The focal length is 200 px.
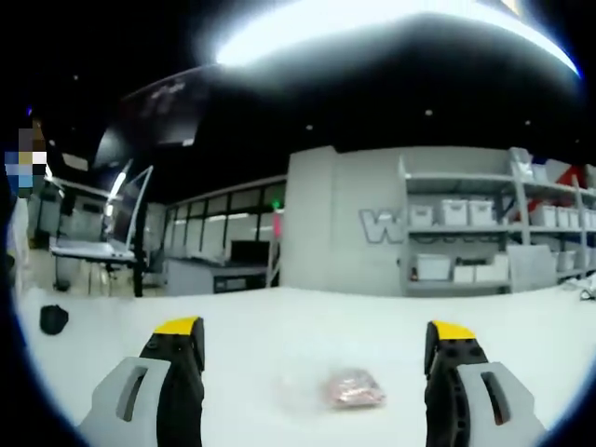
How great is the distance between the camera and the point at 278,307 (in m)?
0.602

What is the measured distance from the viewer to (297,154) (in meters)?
3.053

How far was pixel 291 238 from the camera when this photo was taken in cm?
279.9

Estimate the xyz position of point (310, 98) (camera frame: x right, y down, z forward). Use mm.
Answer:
(23, -1684, 2086)

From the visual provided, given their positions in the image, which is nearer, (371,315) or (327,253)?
(371,315)

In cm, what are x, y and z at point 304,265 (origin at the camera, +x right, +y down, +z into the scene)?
(-6.3, 45.7, 265.6)

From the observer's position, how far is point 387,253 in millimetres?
2418

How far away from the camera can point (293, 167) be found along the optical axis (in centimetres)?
302.7

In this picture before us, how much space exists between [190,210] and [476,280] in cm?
639.3

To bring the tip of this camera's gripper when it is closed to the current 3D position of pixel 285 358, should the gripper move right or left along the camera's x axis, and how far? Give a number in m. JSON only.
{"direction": "left", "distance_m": 0.049}

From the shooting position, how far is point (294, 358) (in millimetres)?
280

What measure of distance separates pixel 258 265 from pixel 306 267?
67.1 centimetres

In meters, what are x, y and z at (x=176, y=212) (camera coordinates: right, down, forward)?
(-4.241, -0.619, 5.327)

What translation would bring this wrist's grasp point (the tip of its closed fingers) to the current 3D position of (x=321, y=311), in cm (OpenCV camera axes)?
(3.0, 19.8, 46.9)

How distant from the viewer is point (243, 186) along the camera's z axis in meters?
4.268

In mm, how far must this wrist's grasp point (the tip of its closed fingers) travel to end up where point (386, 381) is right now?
193

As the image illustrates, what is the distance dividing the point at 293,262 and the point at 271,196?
176.9cm

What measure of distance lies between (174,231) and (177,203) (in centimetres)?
94.0

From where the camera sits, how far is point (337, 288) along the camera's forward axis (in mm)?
2587

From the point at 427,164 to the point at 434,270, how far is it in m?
1.532

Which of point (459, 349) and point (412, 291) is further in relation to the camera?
point (412, 291)

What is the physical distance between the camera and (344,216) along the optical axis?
273.1cm

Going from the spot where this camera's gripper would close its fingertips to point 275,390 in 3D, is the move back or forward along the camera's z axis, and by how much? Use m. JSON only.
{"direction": "forward", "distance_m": 0.055}

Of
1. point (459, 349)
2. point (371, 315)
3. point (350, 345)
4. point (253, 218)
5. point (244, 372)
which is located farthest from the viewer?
point (253, 218)

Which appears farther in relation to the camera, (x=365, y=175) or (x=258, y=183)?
(x=258, y=183)

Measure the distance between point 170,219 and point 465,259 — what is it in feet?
23.368

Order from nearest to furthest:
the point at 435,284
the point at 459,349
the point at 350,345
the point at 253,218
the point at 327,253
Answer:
the point at 459,349, the point at 350,345, the point at 435,284, the point at 327,253, the point at 253,218
